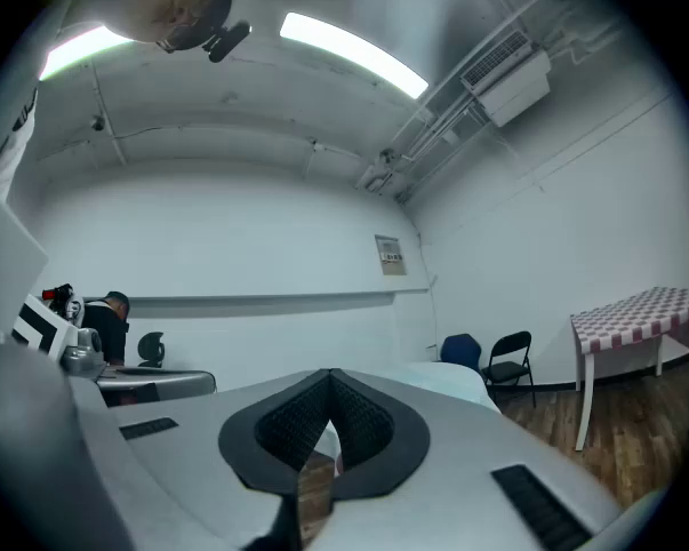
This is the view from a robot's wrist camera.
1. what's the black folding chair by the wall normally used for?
sitting on
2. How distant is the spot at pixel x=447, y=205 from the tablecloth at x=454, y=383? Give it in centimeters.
Approx. 223 cm
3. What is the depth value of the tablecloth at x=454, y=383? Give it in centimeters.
Approx. 70 cm
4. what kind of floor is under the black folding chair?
brown wood-look flooring
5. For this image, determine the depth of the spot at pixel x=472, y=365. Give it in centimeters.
Approx. 145 cm
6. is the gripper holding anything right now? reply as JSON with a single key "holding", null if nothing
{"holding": null}
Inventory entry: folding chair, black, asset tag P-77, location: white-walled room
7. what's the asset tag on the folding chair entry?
P-77
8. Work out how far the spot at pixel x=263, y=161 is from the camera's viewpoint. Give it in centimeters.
Approx. 162 cm
